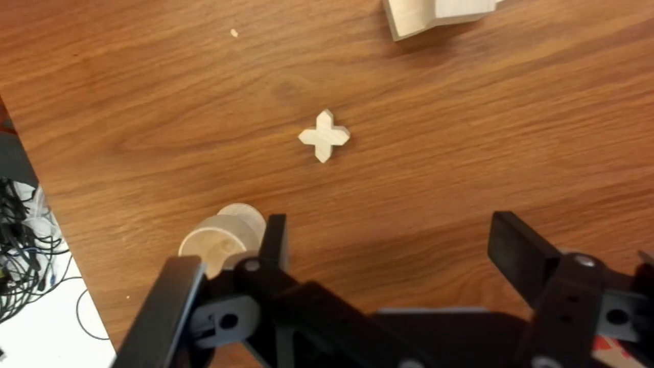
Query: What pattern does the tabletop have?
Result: The tabletop has a streaky wood-grain pattern.
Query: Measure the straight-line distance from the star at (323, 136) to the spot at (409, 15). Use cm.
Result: around 9.2 cm
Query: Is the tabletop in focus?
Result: Yes, reasonably sharp
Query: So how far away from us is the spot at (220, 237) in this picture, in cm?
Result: around 23.7 cm
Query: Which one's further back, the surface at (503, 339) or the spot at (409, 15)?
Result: the spot at (409, 15)
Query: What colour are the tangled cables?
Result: The tangled cables are black.
